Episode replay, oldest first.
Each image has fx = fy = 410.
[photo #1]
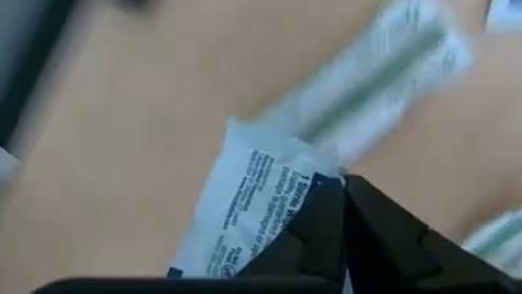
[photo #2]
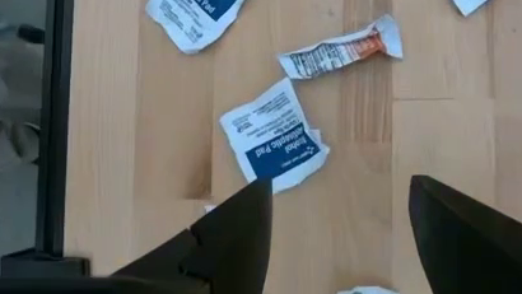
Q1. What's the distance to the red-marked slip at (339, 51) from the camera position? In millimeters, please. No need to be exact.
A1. 199 mm

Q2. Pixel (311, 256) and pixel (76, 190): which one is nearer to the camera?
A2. pixel (311, 256)

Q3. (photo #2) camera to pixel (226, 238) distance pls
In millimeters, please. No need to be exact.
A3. 72 mm

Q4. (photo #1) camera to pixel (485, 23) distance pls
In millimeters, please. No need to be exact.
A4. 122 mm

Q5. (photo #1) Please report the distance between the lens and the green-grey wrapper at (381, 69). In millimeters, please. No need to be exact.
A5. 133 mm

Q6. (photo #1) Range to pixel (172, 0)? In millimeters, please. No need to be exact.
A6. 144 mm

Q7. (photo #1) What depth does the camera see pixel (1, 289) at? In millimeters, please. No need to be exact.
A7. 194 mm

